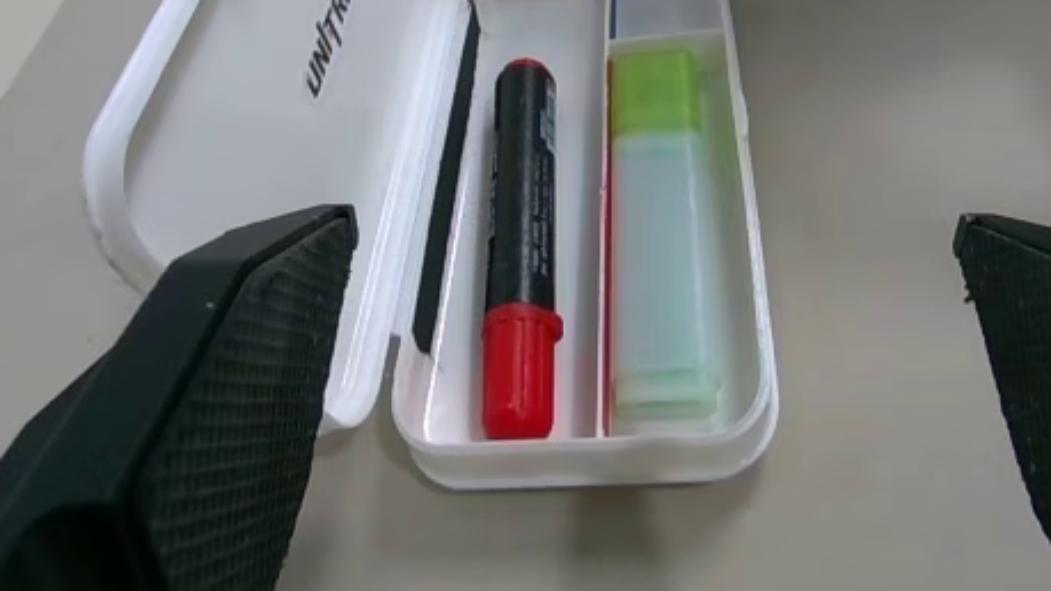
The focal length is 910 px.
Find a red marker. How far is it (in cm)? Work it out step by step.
Location: (520, 319)
Edge pixels: (488, 249), (552, 249)
Size in pixels = 552 - 488 = 64 px
True size ≈ 1.6 cm
Distance from the camera = focal length · true size / size in pixels = 910 · 1.6 / 64 = 22.8 cm
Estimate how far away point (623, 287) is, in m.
0.221
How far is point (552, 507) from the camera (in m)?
0.197
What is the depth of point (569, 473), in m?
0.196
